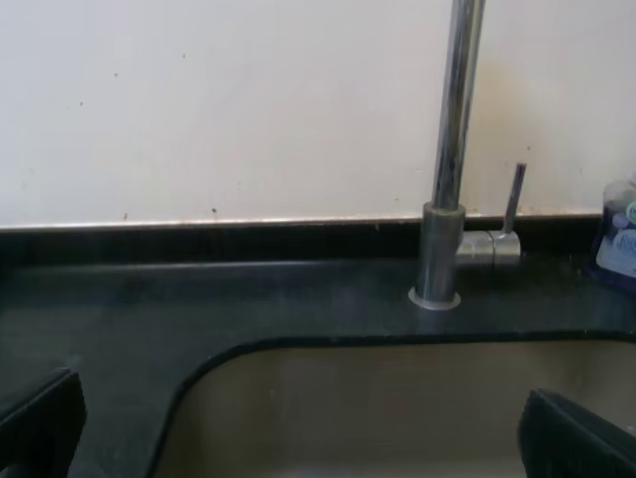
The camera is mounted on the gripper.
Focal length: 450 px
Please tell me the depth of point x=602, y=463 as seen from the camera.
74 millimeters.
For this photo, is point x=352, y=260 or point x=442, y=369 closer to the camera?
Point x=442, y=369.
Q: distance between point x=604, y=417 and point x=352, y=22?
406 millimeters.
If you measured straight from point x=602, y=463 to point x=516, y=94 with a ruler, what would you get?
458 millimeters.
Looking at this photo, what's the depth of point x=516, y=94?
465 millimeters.
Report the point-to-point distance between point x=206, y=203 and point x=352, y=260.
172 millimeters.
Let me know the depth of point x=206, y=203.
489 millimeters.
